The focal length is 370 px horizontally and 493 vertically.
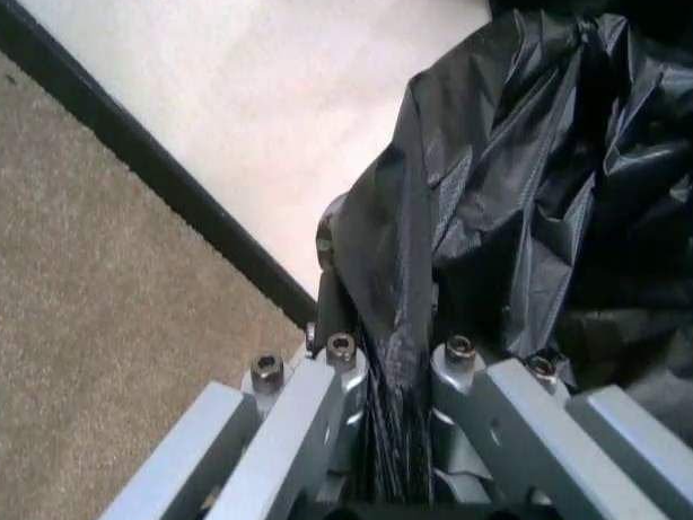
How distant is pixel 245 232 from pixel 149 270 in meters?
0.123

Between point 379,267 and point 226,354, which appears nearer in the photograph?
point 379,267

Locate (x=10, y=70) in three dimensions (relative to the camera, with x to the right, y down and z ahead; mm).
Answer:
(-340, -144, 364)

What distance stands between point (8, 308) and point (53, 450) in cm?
10.2

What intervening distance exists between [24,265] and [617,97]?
0.449m

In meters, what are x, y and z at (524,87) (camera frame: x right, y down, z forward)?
(0.064, -0.047, 0.131)

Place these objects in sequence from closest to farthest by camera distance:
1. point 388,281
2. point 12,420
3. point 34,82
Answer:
point 388,281, point 12,420, point 34,82

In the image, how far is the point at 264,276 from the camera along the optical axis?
1.763 ft

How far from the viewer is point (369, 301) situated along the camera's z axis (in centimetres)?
10.1

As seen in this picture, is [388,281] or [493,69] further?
[493,69]

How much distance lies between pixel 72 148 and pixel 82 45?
0.084 metres

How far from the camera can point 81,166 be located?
0.395m

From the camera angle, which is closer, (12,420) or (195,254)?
(12,420)

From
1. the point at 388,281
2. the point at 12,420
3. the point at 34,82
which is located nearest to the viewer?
the point at 388,281

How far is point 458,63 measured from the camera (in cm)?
12.6

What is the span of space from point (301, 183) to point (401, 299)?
357 millimetres

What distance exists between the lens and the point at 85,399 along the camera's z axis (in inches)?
13.55

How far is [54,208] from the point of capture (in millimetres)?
364

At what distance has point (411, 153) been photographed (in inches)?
4.43

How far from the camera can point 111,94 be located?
1.274 feet

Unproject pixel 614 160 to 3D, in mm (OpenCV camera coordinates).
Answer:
(102, -28, 137)

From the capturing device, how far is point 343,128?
0.392 m

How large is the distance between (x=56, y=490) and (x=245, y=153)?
29.7 cm
